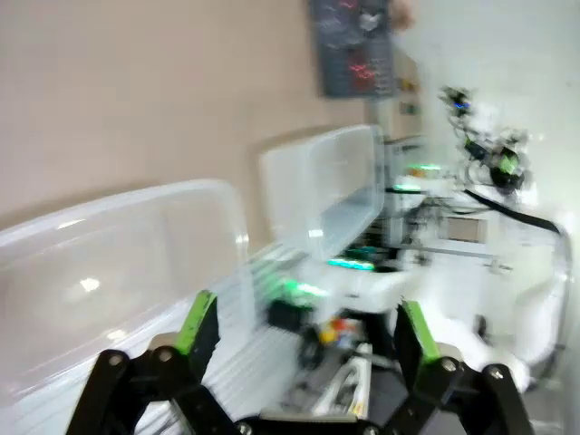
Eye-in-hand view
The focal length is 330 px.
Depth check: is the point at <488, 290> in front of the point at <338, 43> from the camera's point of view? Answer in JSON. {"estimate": false}
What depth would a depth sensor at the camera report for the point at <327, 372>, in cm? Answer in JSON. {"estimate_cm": 104.6}
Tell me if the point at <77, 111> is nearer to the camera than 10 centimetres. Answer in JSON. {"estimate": false}
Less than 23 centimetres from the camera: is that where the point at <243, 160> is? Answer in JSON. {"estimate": false}
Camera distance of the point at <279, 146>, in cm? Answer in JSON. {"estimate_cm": 58.6}
